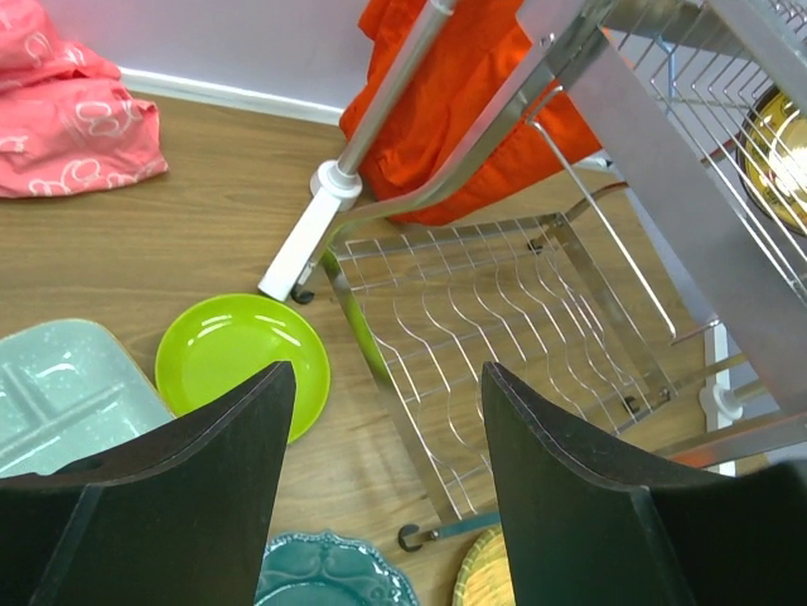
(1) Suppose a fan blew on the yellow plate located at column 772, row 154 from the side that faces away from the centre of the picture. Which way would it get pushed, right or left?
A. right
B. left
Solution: B
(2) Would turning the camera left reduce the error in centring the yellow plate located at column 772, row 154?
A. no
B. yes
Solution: A
